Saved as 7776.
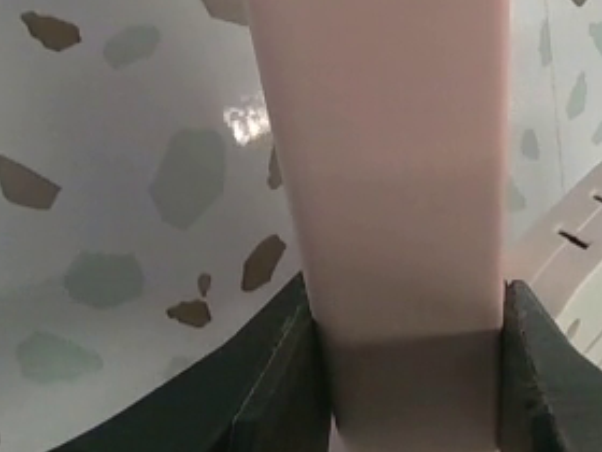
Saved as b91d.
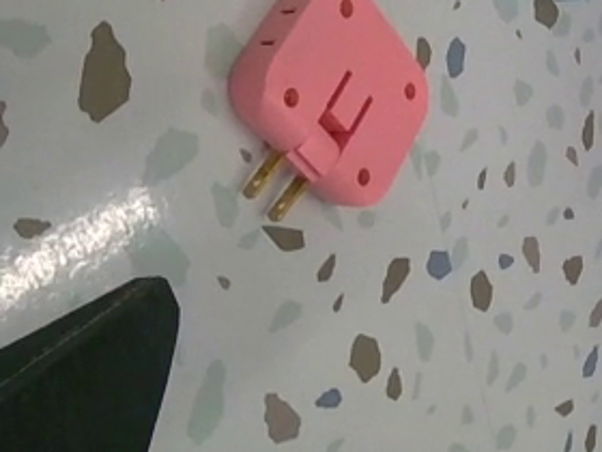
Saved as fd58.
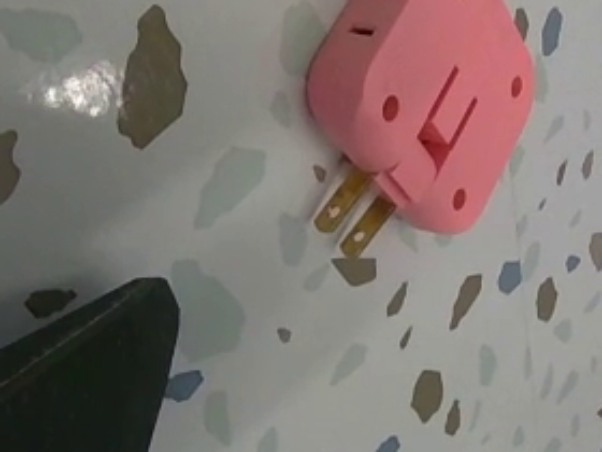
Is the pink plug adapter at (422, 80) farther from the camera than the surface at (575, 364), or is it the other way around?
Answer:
The surface at (575, 364)
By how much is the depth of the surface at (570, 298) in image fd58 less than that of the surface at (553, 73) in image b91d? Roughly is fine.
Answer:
59mm
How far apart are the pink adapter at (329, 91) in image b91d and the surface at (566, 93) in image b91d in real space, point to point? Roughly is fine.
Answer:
Approx. 172mm
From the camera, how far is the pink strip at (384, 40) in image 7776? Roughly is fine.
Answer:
Approx. 82mm
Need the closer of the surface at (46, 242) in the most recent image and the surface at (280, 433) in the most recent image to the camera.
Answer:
The surface at (46, 242) in the most recent image
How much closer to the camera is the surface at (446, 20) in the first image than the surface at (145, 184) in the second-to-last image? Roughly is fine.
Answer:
158mm
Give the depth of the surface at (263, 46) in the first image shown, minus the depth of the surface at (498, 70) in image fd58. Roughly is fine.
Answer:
-123mm
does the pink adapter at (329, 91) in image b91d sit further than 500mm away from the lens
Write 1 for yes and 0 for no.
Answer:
0
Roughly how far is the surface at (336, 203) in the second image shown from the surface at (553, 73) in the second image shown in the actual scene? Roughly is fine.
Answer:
Approx. 155mm
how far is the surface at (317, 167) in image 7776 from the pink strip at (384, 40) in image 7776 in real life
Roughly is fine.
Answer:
Approx. 18mm
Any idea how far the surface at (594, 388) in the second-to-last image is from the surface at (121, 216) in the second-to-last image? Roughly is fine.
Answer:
Approx. 292mm
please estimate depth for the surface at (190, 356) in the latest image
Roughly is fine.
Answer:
Approx. 182mm
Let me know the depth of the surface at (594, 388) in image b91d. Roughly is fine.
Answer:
Approx. 429mm
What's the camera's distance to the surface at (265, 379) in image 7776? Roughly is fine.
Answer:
Approx. 99mm
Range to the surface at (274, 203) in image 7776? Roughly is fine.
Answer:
Approx. 193mm
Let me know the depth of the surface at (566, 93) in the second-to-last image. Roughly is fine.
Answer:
Approx. 381mm
